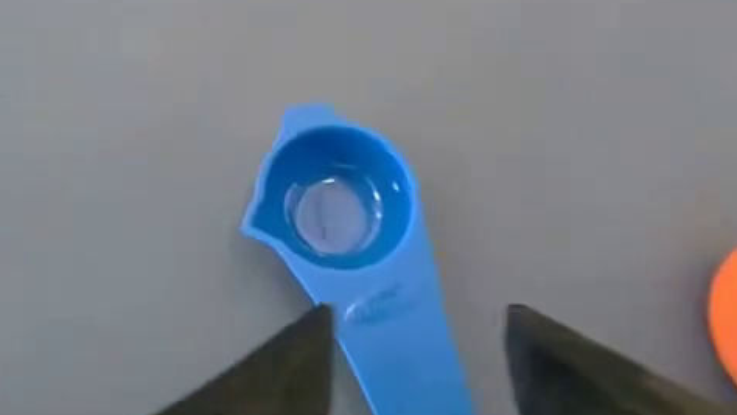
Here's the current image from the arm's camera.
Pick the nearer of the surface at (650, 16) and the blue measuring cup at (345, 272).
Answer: blue measuring cup at (345, 272)
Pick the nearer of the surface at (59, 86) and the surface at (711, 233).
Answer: surface at (59, 86)
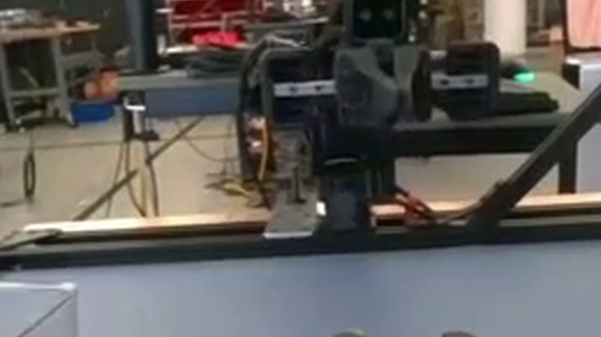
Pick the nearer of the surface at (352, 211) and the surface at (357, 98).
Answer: surface at (357, 98)
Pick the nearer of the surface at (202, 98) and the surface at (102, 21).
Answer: surface at (202, 98)
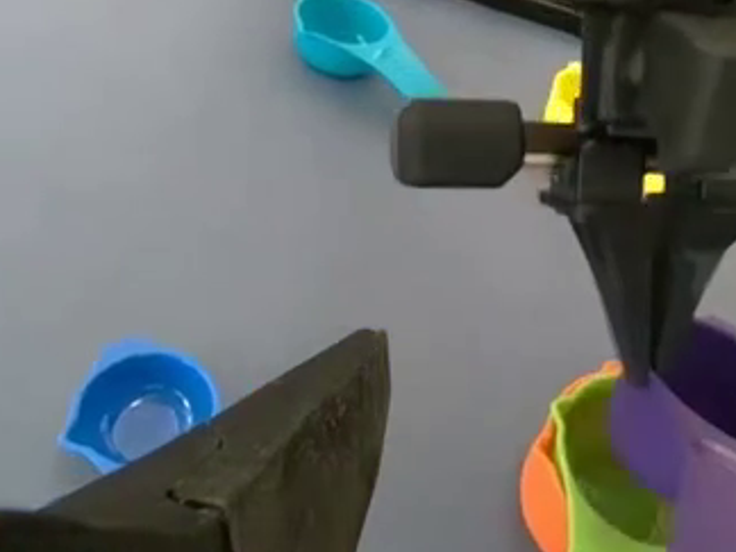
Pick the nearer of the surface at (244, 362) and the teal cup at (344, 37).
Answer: surface at (244, 362)
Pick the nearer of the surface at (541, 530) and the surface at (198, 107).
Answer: surface at (541, 530)
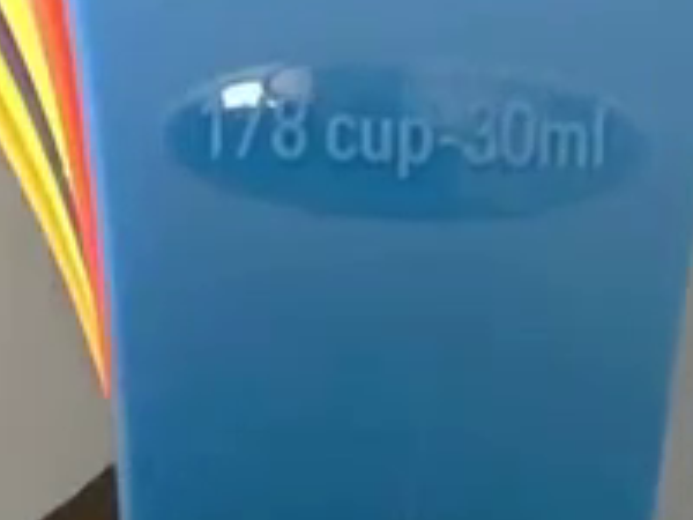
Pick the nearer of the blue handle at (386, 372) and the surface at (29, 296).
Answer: blue handle at (386, 372)
